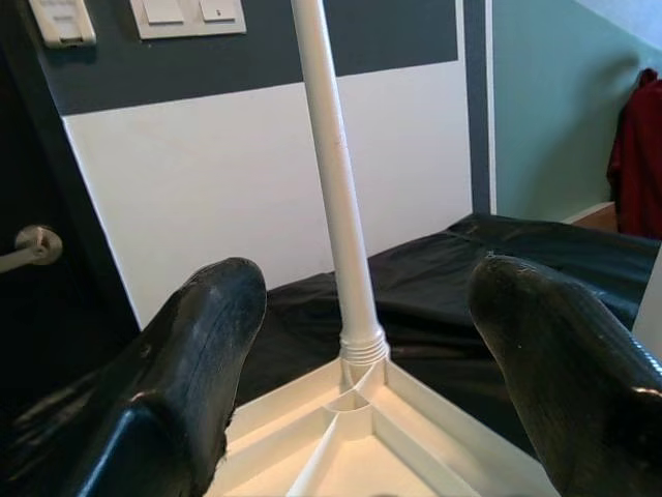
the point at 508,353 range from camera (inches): 3.3
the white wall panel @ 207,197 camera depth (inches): 24.9
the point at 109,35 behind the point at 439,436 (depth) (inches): 6.9
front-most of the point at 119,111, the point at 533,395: point at 533,395
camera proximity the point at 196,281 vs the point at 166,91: point at 196,281
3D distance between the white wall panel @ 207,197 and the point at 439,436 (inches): 18.2
